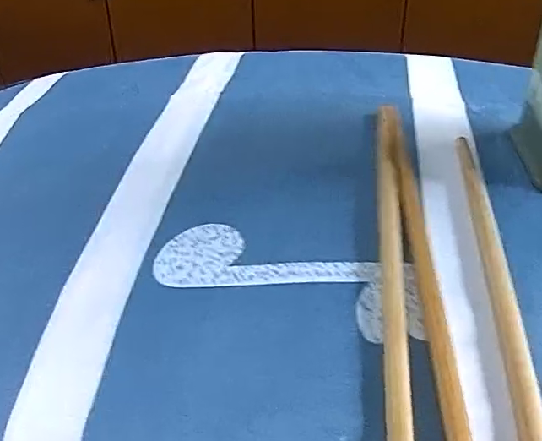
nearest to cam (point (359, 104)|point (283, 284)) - point (283, 284)
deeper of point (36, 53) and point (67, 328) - point (36, 53)
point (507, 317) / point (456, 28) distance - 129.2 centimetres
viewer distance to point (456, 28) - 125.3 centimetres
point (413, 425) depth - 12.8 centimetres
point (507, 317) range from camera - 15.0 centimetres
